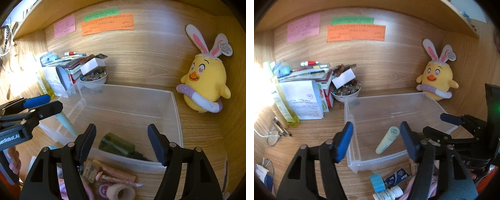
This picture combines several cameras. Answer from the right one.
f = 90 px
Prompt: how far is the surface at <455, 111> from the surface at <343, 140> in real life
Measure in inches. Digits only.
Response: 18.3

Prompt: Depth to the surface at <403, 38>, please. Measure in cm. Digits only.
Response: 30.9

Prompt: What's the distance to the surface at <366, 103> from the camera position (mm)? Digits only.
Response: 247

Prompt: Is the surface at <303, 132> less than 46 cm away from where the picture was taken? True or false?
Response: true

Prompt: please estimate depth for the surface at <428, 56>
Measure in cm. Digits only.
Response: 38.4

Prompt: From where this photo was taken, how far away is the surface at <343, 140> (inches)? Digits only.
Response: 3.2

